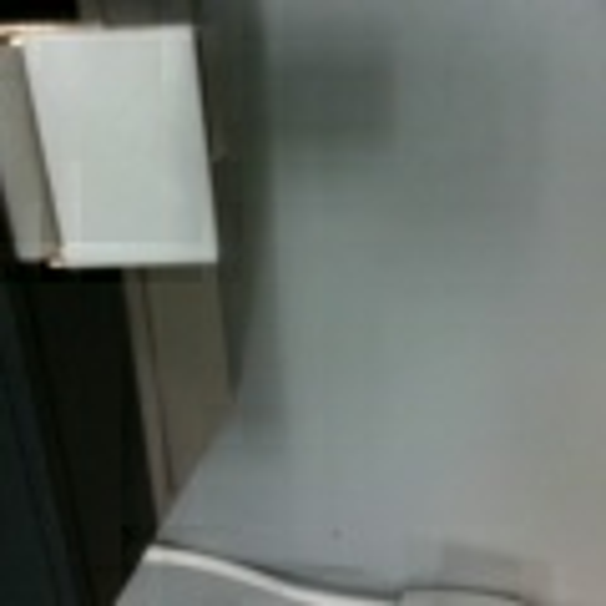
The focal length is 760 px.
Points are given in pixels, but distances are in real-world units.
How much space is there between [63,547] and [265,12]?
16.3 centimetres

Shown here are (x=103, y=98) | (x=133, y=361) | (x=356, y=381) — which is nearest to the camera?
(x=103, y=98)

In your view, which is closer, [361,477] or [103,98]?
[103,98]

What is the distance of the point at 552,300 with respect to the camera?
253 millimetres

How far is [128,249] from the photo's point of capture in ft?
0.513

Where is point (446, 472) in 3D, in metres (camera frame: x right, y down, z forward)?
(0.045, 0.056, 0.292)

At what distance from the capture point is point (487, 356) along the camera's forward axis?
268 millimetres

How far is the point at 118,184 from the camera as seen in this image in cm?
15.1

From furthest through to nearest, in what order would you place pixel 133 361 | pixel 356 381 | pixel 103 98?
pixel 356 381
pixel 133 361
pixel 103 98

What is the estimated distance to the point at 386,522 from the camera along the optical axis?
309mm

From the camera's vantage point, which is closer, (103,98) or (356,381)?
(103,98)

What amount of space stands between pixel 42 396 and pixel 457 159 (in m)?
0.142

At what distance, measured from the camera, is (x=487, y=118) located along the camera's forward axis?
23.4 centimetres

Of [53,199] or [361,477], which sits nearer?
[53,199]

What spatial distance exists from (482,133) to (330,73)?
1.99 inches

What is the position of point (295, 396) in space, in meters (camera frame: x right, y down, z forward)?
(-0.012, 0.027, 0.293)

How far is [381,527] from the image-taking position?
1.020 feet

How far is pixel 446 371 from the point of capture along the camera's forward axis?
27.4cm

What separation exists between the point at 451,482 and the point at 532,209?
4.37 inches

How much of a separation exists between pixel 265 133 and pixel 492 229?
0.080 meters

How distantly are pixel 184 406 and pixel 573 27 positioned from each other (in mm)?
163

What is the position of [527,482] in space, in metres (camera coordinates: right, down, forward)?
(0.074, 0.058, 0.286)

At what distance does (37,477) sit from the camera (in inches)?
7.22
